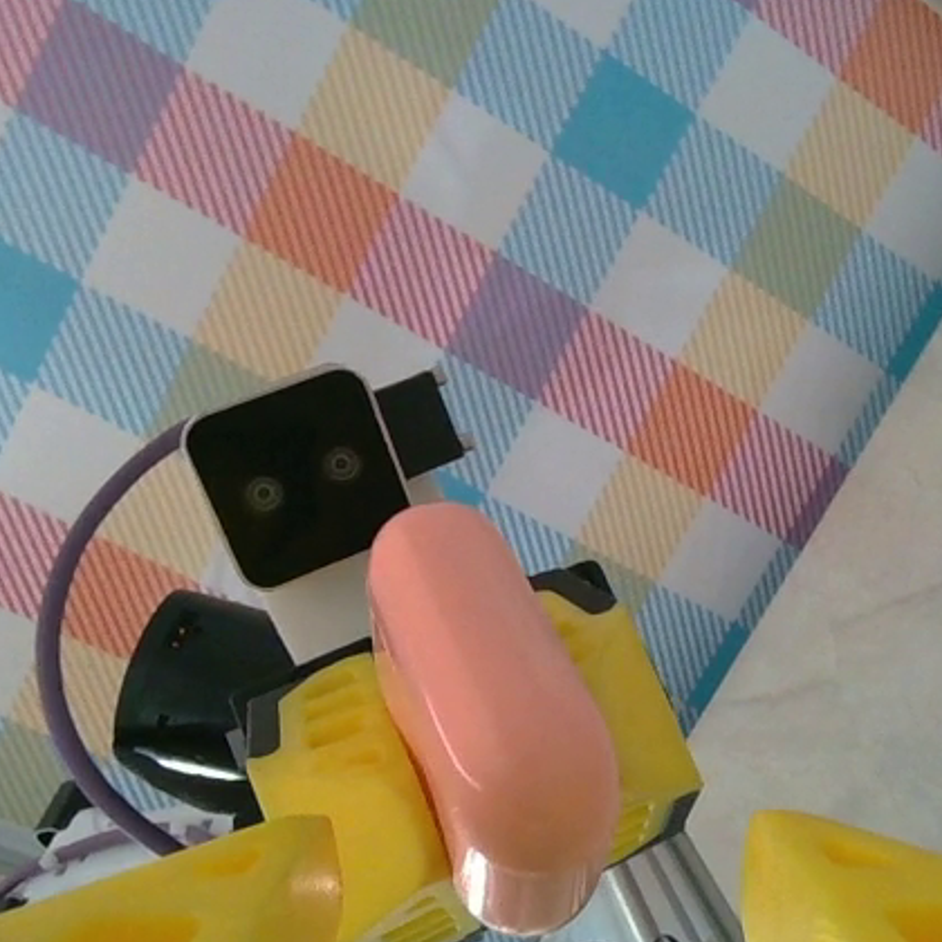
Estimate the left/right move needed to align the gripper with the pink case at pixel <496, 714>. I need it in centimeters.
left 0.5 cm
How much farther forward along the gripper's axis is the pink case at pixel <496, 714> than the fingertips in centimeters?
1.6 cm
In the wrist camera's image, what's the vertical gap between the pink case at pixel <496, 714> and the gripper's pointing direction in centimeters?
up 0.6 cm
